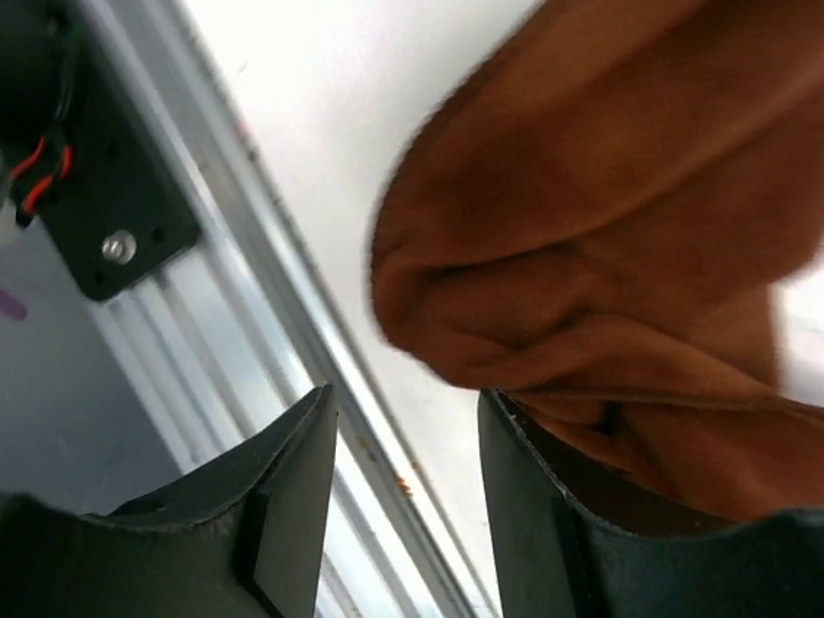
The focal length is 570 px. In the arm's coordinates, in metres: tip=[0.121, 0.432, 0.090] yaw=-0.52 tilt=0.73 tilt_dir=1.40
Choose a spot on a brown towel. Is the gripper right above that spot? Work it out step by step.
Brown towel: at (598, 213)
Where the gripper would land: (434, 372)
Error right in the image ≈ 0.045 m
Error up in the image ≈ 0.049 m
Image right, in the arm's axes = (cos(yaw), sin(yaw)) = (cos(-0.52), sin(-0.52)) = (0.868, -0.497)
Image up, in the arm's axes = (-sin(yaw), cos(yaw)) = (0.497, 0.868)
Move = error right · image right + error up · image up = 0.045 · (0.868, -0.497) + 0.049 · (0.497, 0.868) = (0.063, 0.020) m
Goal = tip + move = (0.121, 0.432) + (0.063, 0.020) = (0.184, 0.452) m
Length of the move = √(0.063² + 0.020²) = 0.066 m
Lined up (within 0.02 m)? 0.066 ≥ 0.02, so no
